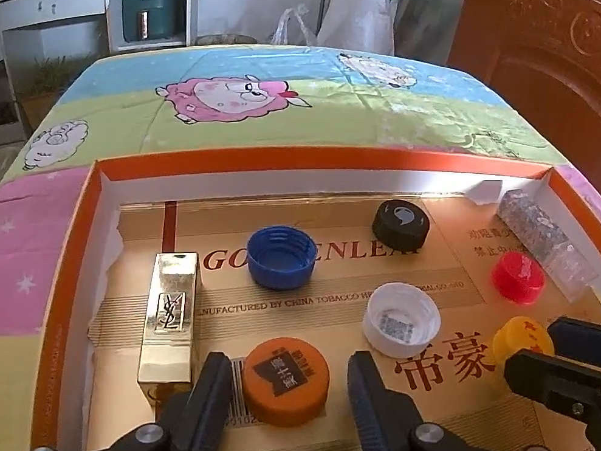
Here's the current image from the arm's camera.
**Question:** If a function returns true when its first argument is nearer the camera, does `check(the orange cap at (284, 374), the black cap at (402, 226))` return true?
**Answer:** yes

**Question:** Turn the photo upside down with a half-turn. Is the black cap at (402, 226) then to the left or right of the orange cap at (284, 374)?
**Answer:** left

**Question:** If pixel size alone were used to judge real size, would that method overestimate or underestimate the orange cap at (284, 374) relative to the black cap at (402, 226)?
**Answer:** overestimate

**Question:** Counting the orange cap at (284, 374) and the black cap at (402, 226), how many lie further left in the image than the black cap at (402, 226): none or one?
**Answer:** one

